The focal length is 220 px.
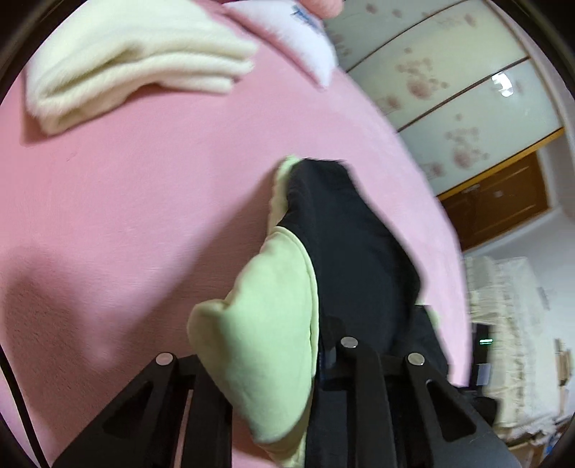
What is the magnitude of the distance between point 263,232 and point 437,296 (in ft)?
1.605

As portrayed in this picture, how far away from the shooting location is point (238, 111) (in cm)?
21.2

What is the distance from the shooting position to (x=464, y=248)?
2.152m

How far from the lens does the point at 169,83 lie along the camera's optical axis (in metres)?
0.157

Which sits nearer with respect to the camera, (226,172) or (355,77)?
(226,172)

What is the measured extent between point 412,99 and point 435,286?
68.17 inches

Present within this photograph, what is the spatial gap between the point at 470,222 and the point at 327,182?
2.805m

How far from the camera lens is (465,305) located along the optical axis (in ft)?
2.369

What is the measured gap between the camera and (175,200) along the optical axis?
132mm

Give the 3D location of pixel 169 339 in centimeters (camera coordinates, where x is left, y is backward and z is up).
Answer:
(6.4, -10.1, -5.2)

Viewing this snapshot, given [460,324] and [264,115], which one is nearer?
[264,115]

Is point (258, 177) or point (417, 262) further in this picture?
point (417, 262)

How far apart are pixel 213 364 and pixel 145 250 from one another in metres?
0.086

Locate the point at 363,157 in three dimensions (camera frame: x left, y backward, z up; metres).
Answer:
(-0.162, -0.422, 0.181)

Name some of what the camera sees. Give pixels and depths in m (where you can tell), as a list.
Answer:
- pink bed cover [126,202]: 0.109 m
- white pillow [309,47]
- wooden door [503,205]
- folded cream blanket [133,61]

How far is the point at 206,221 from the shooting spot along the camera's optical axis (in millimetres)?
142

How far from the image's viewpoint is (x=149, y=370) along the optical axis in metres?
0.060

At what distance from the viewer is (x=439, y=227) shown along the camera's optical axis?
0.789 meters
